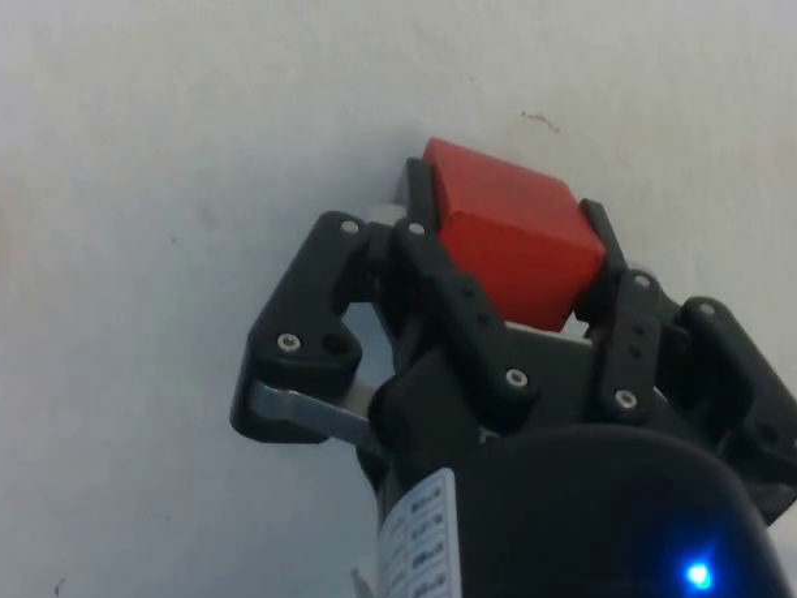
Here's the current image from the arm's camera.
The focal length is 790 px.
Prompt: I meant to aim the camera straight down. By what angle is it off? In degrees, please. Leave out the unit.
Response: 33

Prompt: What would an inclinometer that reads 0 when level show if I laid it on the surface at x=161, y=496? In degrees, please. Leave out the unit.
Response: 0

